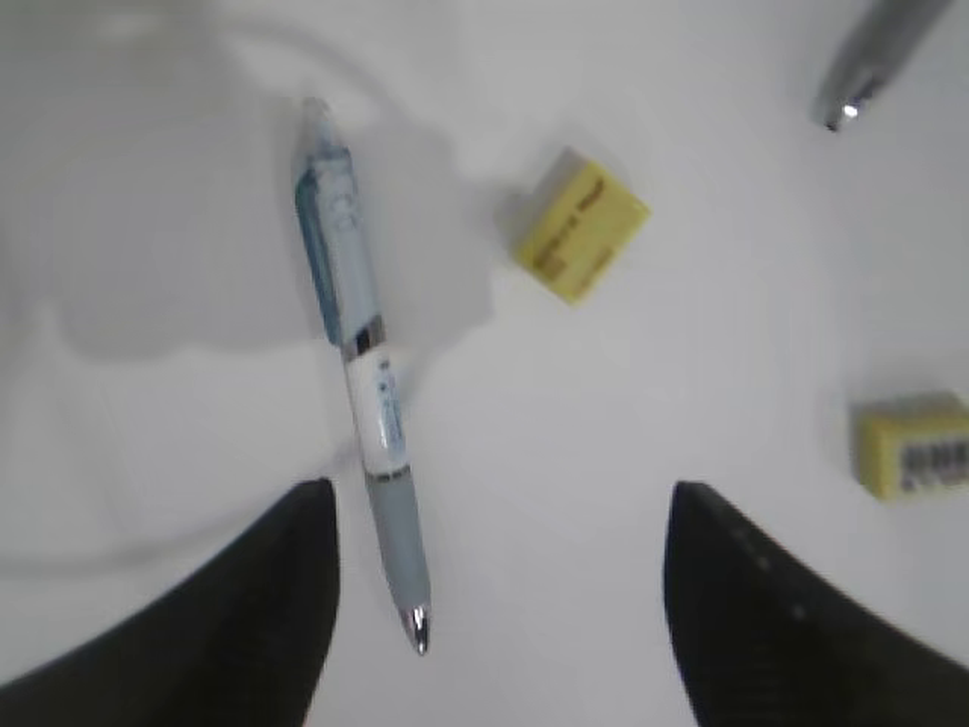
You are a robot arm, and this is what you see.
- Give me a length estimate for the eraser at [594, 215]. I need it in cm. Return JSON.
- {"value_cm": 3.0}
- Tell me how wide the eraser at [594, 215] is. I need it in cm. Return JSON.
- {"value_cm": 2.1}
